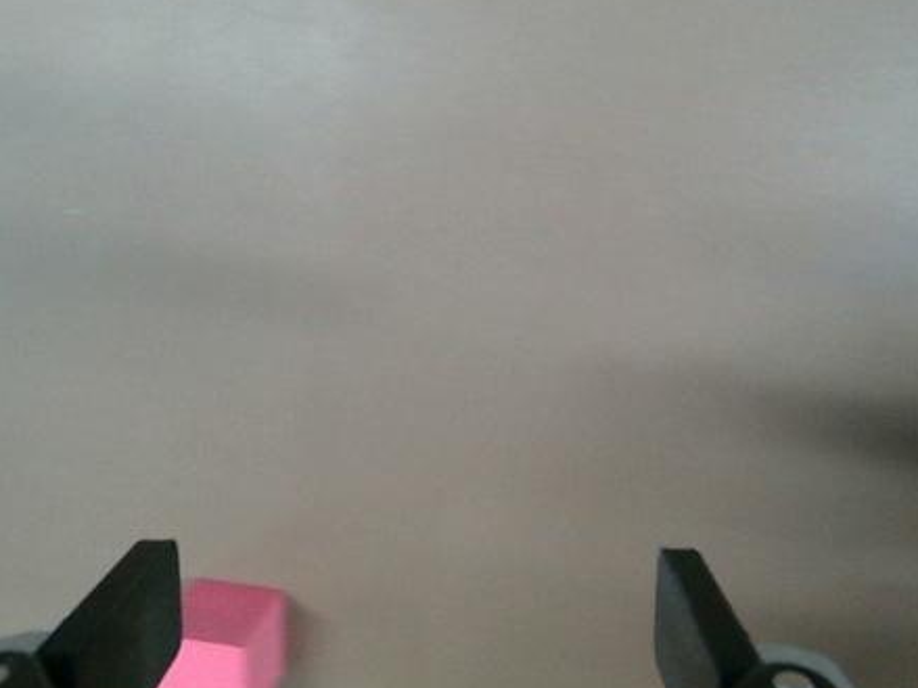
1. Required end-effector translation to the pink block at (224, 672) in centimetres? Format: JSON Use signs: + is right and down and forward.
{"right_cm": -13.1, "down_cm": 18.5, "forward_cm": 28.0}
